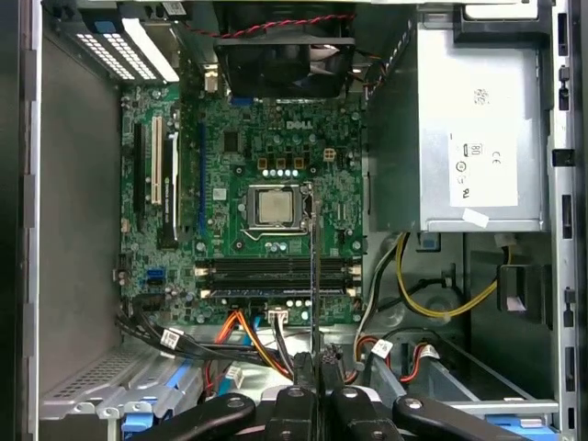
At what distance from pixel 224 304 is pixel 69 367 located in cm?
13.9

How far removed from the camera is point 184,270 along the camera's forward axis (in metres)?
0.366

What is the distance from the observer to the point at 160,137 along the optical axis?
35.4cm

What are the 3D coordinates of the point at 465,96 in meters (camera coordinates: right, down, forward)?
(0.110, -0.083, 0.231)

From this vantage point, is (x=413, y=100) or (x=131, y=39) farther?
(x=131, y=39)

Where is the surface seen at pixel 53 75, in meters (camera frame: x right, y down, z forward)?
(-0.181, -0.114, 0.273)

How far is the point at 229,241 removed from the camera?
0.368 m

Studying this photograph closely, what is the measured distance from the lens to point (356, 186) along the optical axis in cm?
37.1

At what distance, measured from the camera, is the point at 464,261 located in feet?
1.256

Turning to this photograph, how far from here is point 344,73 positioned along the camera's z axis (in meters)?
0.284

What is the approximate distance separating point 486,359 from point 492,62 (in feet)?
0.824

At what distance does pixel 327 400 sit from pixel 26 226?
0.205 metres

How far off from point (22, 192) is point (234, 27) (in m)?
0.163

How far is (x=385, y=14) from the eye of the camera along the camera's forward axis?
236 mm

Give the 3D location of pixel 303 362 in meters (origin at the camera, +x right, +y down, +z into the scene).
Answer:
(0.004, 0.056, 0.148)

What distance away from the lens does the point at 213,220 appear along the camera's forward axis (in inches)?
14.45

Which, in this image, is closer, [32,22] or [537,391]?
[32,22]

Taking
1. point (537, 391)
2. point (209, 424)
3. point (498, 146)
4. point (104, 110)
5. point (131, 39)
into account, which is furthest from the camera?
point (104, 110)

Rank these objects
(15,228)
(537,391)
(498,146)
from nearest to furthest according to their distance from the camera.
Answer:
(15,228)
(498,146)
(537,391)

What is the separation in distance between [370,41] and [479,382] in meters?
0.266

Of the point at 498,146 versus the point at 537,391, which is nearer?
the point at 498,146

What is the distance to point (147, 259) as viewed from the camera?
1.197ft

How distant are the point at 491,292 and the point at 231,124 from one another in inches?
11.43
